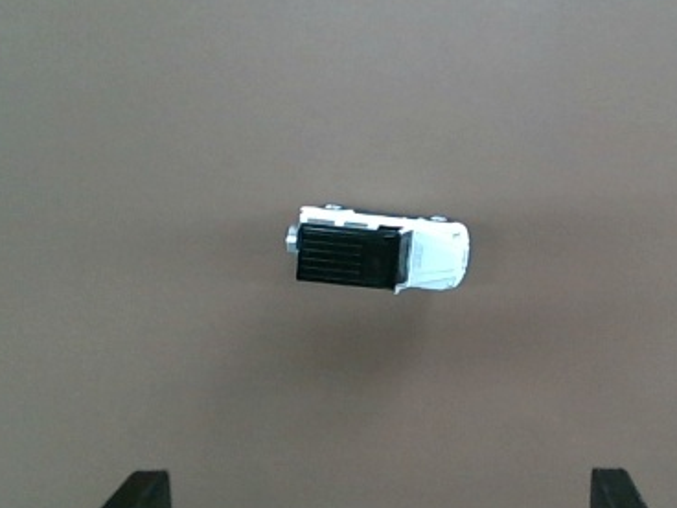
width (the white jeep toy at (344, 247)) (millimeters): 51
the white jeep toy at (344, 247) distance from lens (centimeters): 50
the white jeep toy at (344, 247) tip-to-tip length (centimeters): 13
